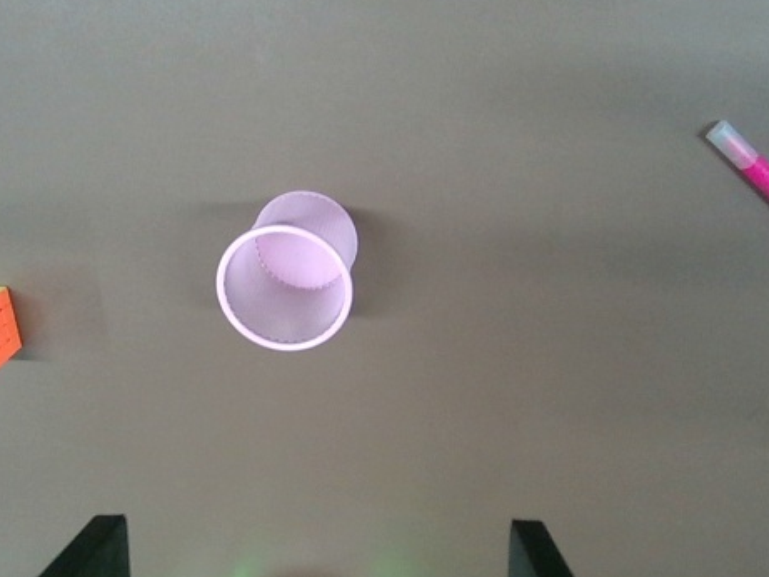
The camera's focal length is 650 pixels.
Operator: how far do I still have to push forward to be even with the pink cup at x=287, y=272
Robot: 35.9 centimeters ahead.
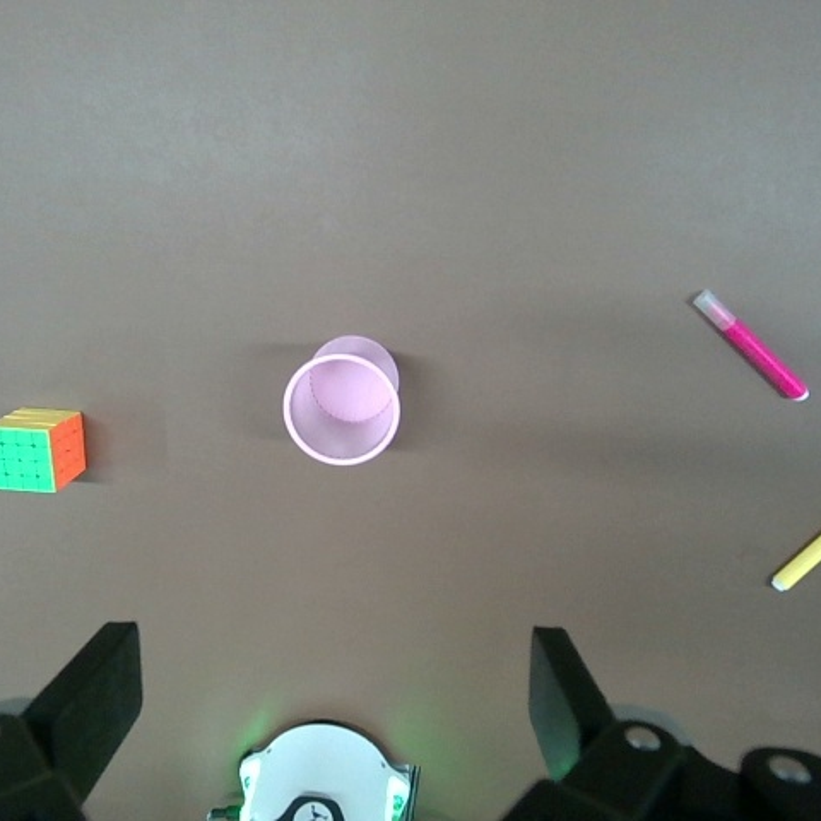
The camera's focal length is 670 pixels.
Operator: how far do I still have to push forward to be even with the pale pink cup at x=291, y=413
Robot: 35.6 centimeters ahead.
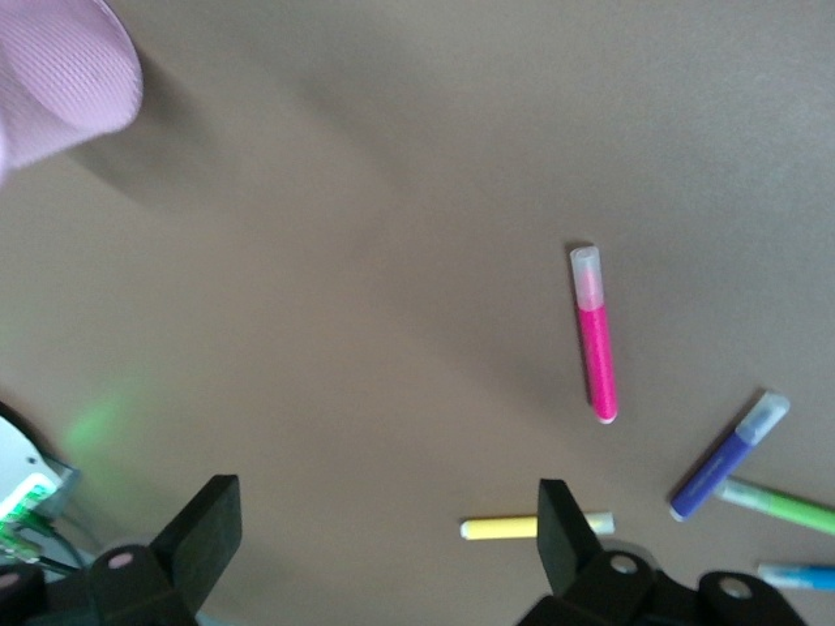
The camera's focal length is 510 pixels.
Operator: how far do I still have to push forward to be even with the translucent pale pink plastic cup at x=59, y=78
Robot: 8.2 centimeters ahead.
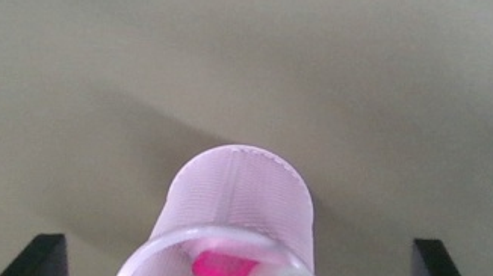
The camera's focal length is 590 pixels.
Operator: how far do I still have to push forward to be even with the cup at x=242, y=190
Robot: 10.1 centimeters ahead.
